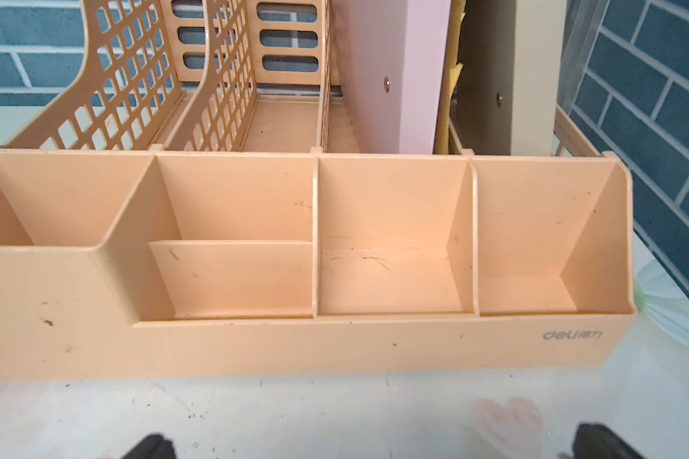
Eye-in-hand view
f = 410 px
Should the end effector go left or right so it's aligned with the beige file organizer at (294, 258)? left
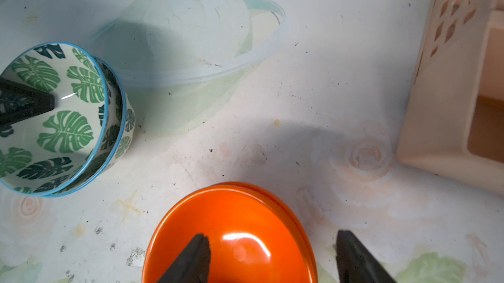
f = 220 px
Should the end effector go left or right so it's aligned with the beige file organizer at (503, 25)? right
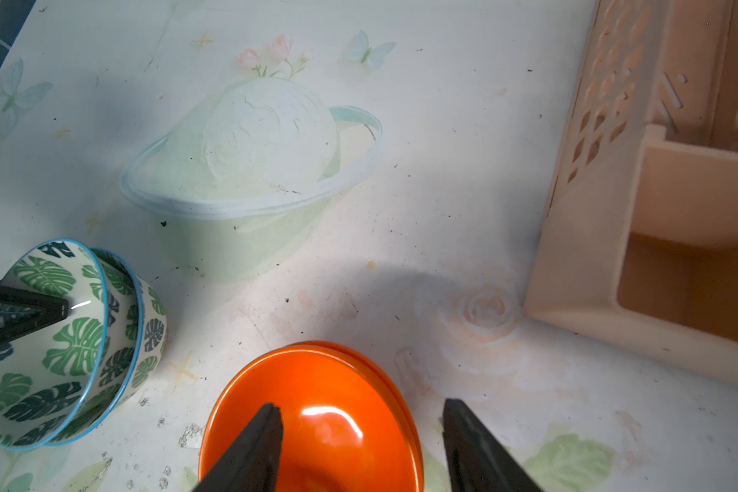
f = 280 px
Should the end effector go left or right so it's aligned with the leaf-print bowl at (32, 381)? left
